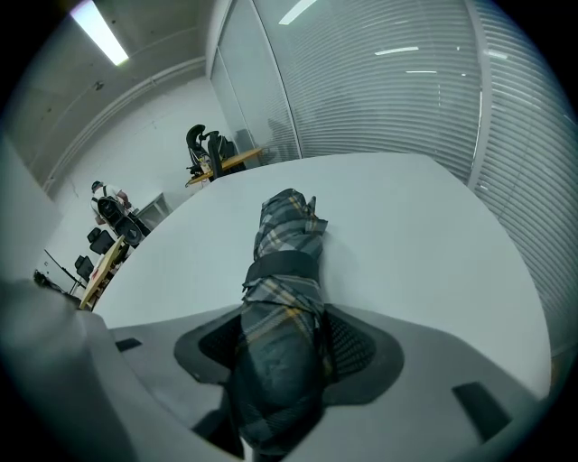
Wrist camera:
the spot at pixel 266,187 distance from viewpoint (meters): 0.34
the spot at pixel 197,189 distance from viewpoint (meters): 2.33
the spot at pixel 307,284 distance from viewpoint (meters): 0.09
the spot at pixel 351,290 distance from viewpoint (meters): 0.11
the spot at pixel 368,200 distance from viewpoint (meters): 0.20
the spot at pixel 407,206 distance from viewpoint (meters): 0.17
